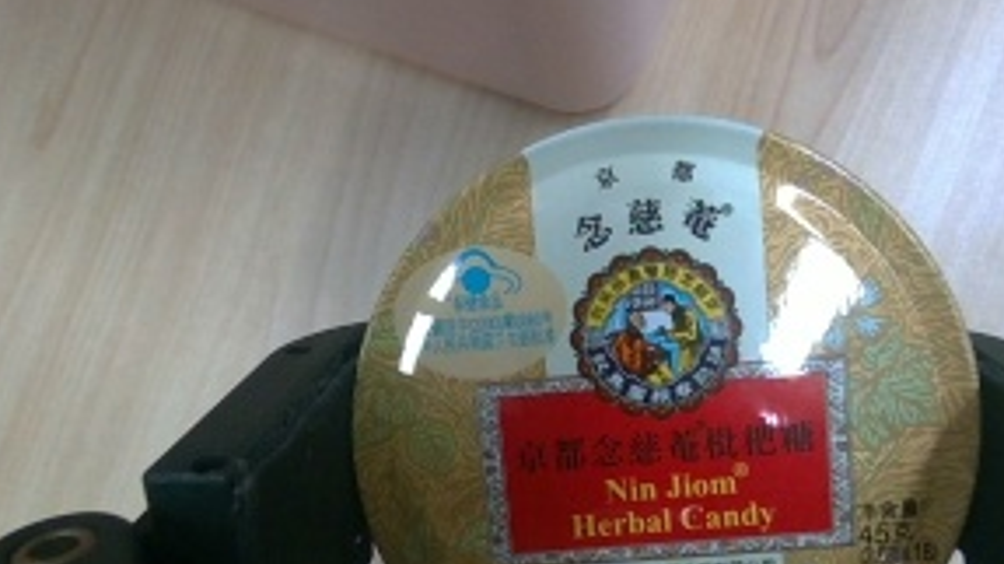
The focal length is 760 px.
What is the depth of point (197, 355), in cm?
23.7
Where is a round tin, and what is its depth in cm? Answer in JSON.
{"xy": [666, 397], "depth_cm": 8.2}
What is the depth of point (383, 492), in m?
0.086
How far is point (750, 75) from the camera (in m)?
0.216
